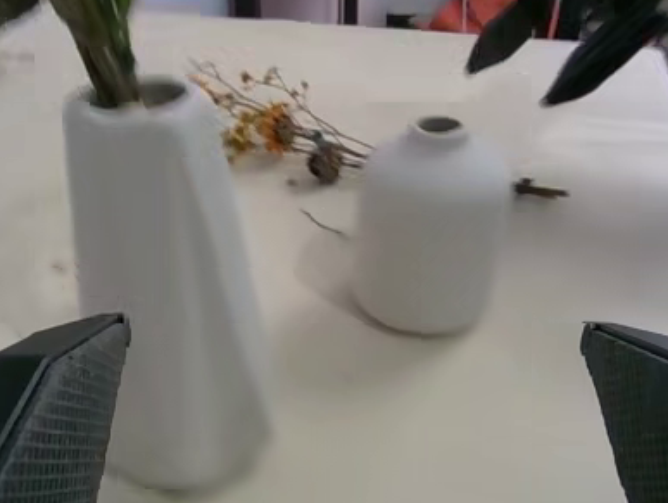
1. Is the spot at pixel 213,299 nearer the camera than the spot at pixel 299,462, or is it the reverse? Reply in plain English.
I'd say the spot at pixel 213,299.
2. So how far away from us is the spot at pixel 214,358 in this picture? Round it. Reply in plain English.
Roughly 23 cm.
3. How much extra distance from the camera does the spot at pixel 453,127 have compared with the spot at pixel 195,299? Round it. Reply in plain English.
The gap is 10 cm.
